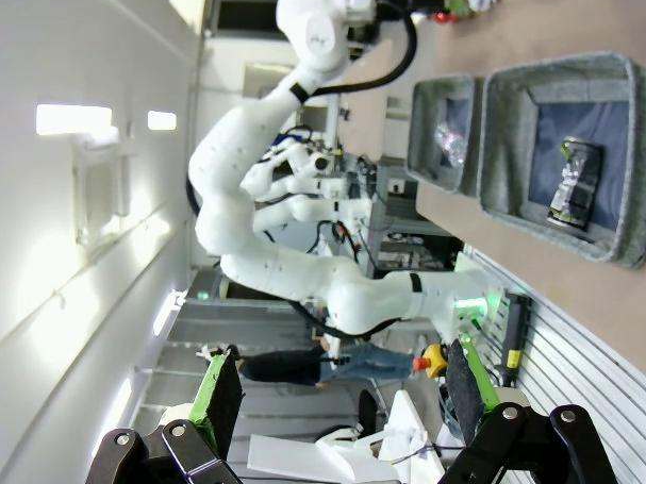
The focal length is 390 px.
Prompt: How far does the camera sit from the spot at pixel (559,239)? No need to be exact.
Response: 40 cm

Prompt: At what distance from the camera does the spot at pixel (131,422) appear? No need to be exact.
Response: 292 cm

Prompt: camera to the spot at pixel (270,410) distance pls
No need to be exact.
Response: 369 cm

Prompt: Which is nearer to the camera, would you say: the spot at pixel (282,429) or the spot at pixel (82,211)?
Response: the spot at pixel (82,211)

Prompt: i need the depth for the spot at pixel (461,263)
No need to be exact.
Response: 104 cm

